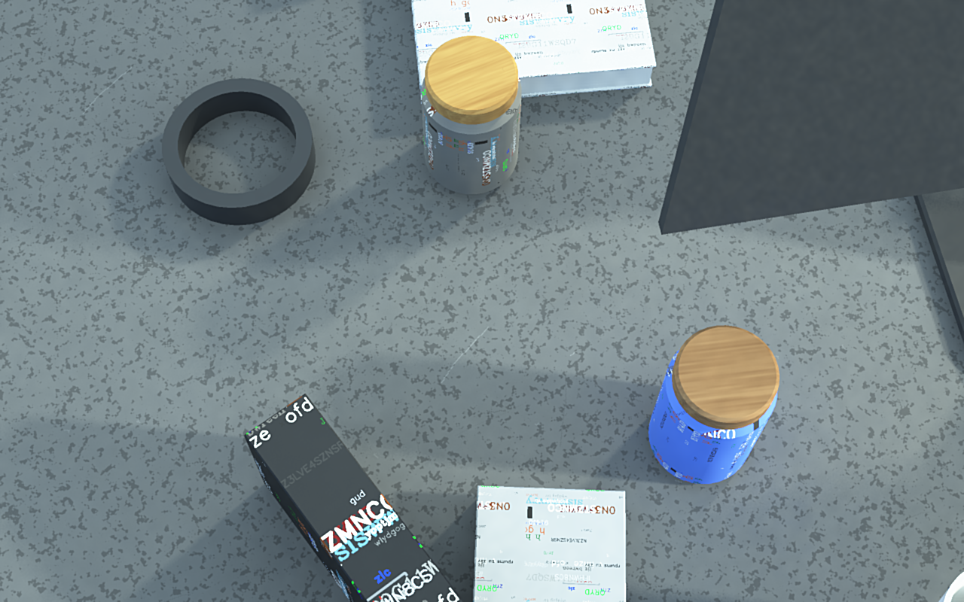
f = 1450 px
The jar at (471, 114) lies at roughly 85 cm from the camera.
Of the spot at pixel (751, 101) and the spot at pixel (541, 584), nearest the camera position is the spot at pixel (751, 101).
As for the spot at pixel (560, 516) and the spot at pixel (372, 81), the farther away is the spot at pixel (372, 81).
